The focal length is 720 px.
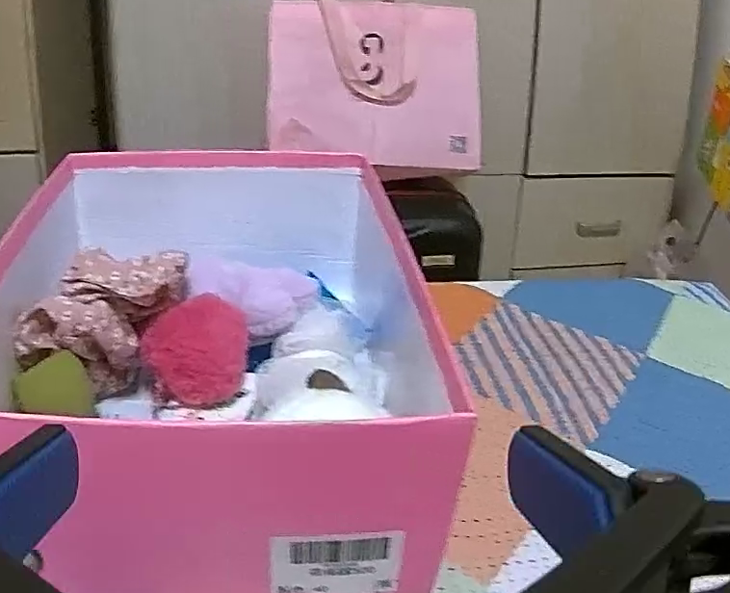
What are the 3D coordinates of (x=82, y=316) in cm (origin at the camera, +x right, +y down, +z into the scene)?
(-14.1, 1.1, 34.0)

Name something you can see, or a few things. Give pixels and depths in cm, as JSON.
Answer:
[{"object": "floral pink cloth", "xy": [105, 311], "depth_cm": 34.7}, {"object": "white plush", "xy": [326, 379], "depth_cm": 29.3}, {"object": "red fluffy pompom", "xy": [194, 348], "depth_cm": 35.7}, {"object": "patchwork quilt", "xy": [691, 384], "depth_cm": 44.9}, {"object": "pink cardboard box", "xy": [238, 499], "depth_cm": 23.8}]

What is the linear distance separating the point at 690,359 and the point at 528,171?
0.830 m

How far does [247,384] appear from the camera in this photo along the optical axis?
14.99 inches

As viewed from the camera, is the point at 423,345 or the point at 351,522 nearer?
the point at 351,522

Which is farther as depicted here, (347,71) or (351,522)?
(347,71)

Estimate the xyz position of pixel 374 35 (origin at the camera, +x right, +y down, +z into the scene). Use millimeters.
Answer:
(19, -386, 1017)

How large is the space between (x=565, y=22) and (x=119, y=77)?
2.464 feet

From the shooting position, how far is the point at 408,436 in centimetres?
23.4

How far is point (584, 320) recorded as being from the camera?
20.59 inches

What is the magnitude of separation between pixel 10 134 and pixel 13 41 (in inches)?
6.82

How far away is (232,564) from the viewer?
0.255m

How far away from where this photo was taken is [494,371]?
18.07 inches

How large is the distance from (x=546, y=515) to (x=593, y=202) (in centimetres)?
127.9

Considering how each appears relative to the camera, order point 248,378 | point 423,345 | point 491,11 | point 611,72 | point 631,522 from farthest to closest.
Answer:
1. point 611,72
2. point 491,11
3. point 248,378
4. point 423,345
5. point 631,522

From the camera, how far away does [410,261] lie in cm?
34.0

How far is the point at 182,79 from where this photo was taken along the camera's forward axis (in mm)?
1074

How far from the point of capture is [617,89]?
1.217 metres
